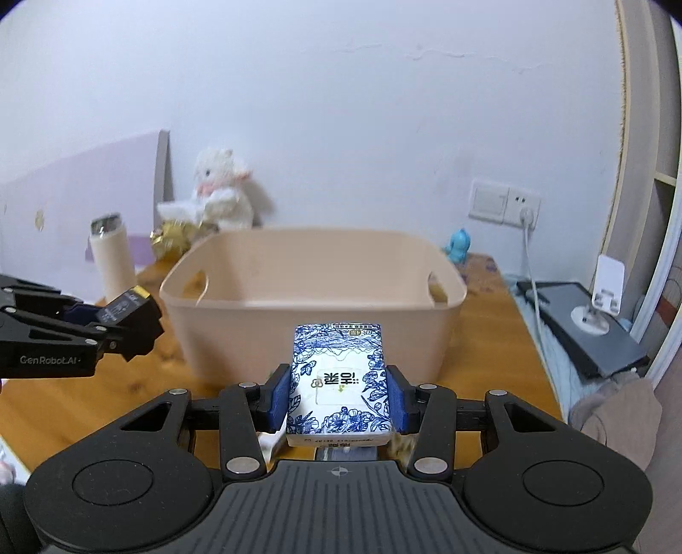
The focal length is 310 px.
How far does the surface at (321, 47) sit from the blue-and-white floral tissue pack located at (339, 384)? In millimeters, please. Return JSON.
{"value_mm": 721}
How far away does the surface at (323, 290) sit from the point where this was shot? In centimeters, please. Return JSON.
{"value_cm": 46.6}
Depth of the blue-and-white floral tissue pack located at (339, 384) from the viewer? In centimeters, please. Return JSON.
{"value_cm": 12.7}
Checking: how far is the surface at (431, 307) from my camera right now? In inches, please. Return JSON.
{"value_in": 10.1}
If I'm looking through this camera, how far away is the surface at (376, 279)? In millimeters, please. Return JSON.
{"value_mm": 456}
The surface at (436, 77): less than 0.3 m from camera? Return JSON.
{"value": false}
